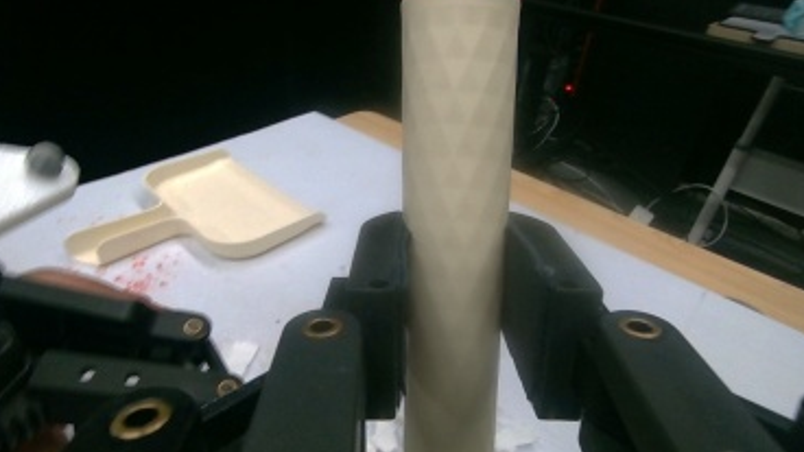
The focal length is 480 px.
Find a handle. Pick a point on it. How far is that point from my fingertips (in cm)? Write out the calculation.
Where the fingertips would meet: at (451, 276), depth ≈ 11.2 cm
Handle: at (103, 243), depth ≈ 36.8 cm
Ahead = object depth − fingertip depth = 36.8 − 11.2 = 25.6 cm
Right of the fingertips ≈ -25.0 cm
Down from the fingertips ≈ -0.7 cm
Distance = √(ahead² + right² + down²) = √(25.6² + (-25.0)² + (-0.7)²) = 35.8 cm
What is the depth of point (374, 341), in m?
0.077
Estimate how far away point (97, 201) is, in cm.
44.2
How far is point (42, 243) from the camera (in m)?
0.389
